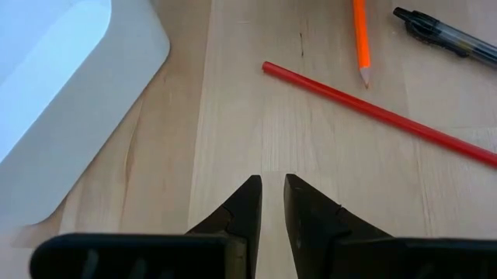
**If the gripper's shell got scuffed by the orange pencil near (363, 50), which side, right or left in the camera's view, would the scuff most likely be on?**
right

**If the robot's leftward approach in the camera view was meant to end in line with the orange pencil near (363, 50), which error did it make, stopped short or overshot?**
overshot

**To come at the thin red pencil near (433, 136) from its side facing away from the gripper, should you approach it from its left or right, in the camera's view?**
right

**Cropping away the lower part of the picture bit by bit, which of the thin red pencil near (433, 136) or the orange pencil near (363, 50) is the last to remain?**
the orange pencil

